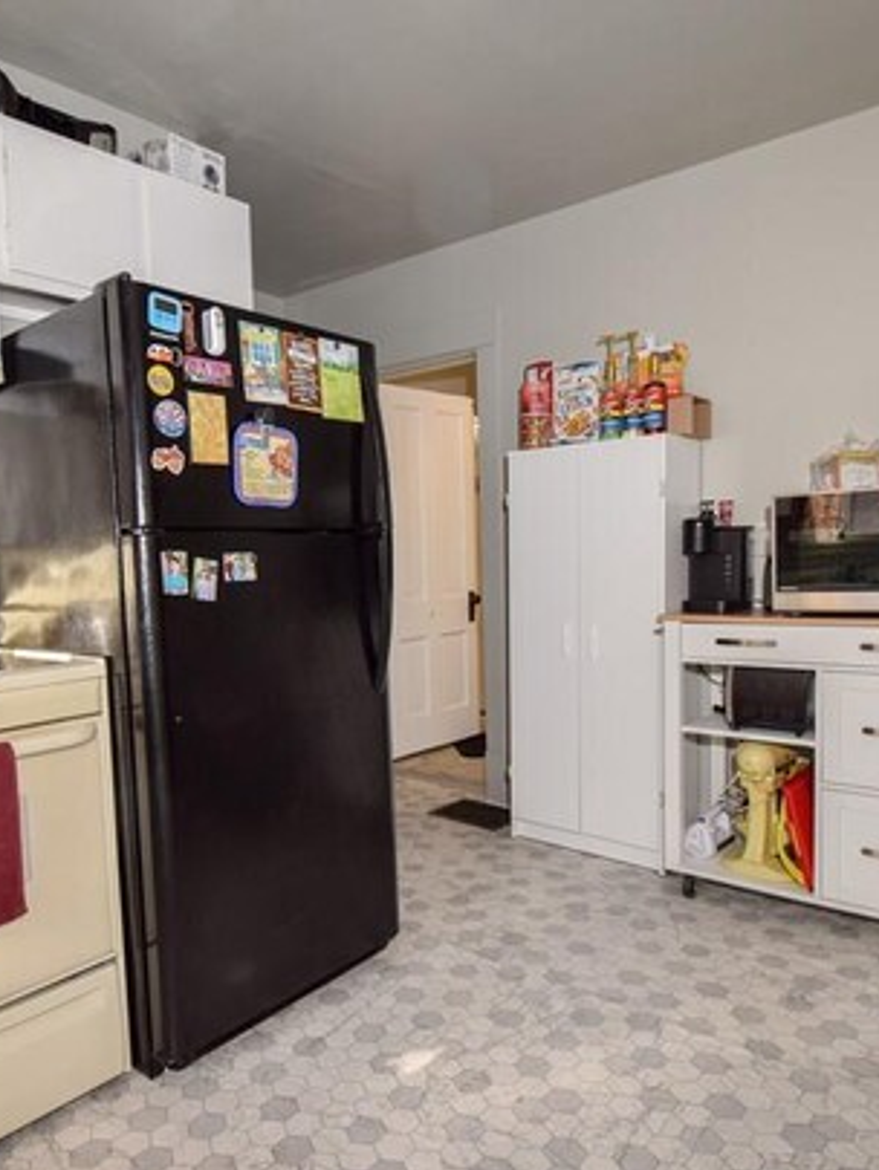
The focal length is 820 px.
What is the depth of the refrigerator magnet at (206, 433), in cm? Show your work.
Edge pixels: (207, 392), (210, 465)
True size ≈ 16.6 cm
Size in the image = √((210 - 207)² + (465 - 392)²) = 73 px
Distance = focal length · true size / size in the image = 820 · 16.6 / 73 = 186.5 cm
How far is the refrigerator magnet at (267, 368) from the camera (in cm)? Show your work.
Edge pixels: (257, 323), (265, 404)
True size ≈ 19.4 cm
Size in the image = √((265 - 257)² + (404 - 323)²) = 81 px
Distance = focal length · true size / size in the image = 820 · 19.4 / 81 = 196.4 cm
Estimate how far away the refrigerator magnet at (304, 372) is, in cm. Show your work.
Edge pixels: (300, 333), (303, 411)
True size ≈ 19.3 cm
Size in the image = √((303 - 300)² + (411 - 333)²) = 78 px
Distance = focal length · true size / size in the image = 820 · 19.3 / 78 = 202.9 cm
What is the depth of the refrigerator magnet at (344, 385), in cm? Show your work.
Edge pixels: (338, 340), (344, 421)
True size ≈ 21.4 cm
Size in the image = √((344 - 338)² + (421 - 340)²) = 81 px
Distance = focal length · true size / size in the image = 820 · 21.4 / 81 = 216.6 cm
